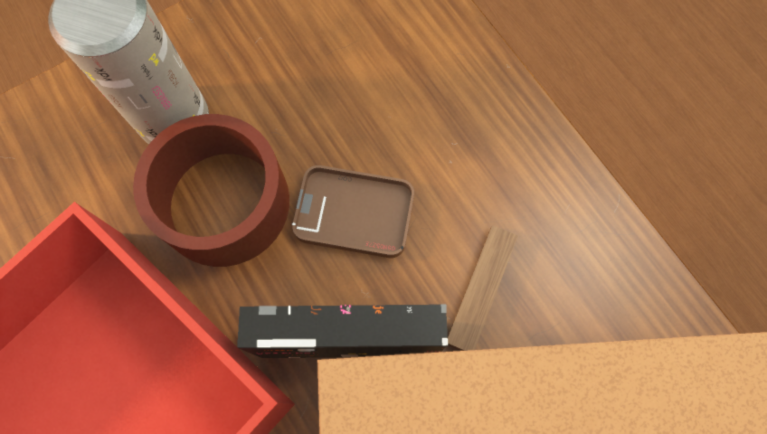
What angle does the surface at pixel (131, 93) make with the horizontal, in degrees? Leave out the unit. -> 90
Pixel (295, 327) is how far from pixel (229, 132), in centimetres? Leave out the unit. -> 14.7
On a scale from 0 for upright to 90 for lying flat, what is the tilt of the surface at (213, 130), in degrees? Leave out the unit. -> 0
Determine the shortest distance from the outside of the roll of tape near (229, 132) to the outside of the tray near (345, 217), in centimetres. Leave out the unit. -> 0.7
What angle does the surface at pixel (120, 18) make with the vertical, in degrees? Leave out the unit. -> 90
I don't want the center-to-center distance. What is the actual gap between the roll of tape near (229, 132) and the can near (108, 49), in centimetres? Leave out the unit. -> 0.5
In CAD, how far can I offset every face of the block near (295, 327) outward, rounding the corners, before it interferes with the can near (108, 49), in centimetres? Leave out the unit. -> 14.1
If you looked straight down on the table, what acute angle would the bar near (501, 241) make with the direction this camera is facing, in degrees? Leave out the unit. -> 24
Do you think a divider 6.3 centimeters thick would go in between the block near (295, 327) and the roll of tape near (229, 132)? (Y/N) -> N.
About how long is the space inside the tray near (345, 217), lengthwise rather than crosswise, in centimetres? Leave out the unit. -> 7.5
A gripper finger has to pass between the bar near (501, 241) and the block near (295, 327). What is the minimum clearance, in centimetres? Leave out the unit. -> 0.5
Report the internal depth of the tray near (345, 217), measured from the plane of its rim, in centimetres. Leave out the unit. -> 0.8
